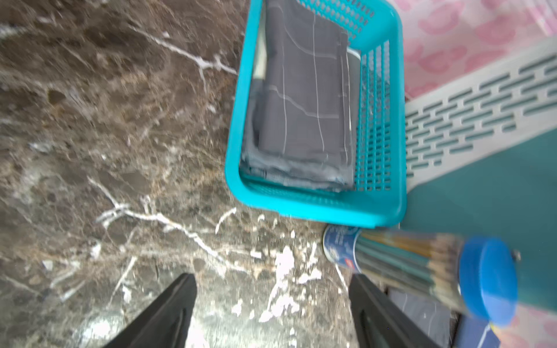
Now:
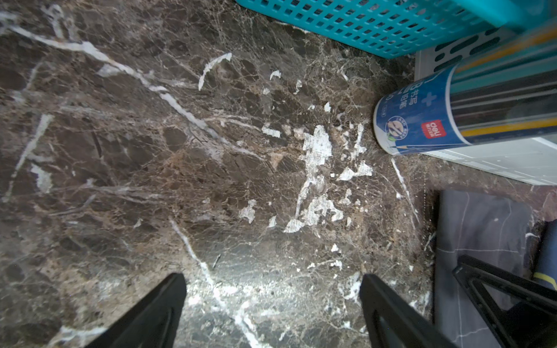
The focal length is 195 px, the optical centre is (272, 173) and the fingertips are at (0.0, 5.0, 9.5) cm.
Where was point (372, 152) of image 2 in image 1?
[321, 261]
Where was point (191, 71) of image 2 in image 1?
[212, 223]
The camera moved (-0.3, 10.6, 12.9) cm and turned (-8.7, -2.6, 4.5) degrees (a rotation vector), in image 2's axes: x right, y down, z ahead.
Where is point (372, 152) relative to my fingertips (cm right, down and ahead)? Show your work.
In image 1: (321, 261)
Lens distortion: small, but non-square pixels can throw off triangulation
Depth ~ 22.0 cm
Right of the camera = (x - centre x) * depth / focal length = (372 - 272) * 22.0 / 195 = 11.3 cm
Down from the camera = (y - centre y) * depth / focal length = (152 - 173) * 22.0 / 195 = -2.4 cm
Offset = (right, down, depth) - fingertips = (11.3, -2.4, 22.0) - (0.0, 5.0, 9.5) = (11.3, -7.4, 12.5) cm
Between the fingers? no
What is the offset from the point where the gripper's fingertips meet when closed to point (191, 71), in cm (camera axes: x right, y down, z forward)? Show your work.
In image 1: (212, 223)
Lens distortion: small, but non-square pixels can throw off triangulation
Depth ~ 15.7 cm
Right of the camera ~ -6.6 cm
Down from the camera ~ -7.7 cm
Offset = (right, down, depth) - fingertips = (-6.6, -7.7, 15.7) - (0.0, 5.0, 9.5) = (-6.6, -12.7, 6.2) cm
Between the fingers? no
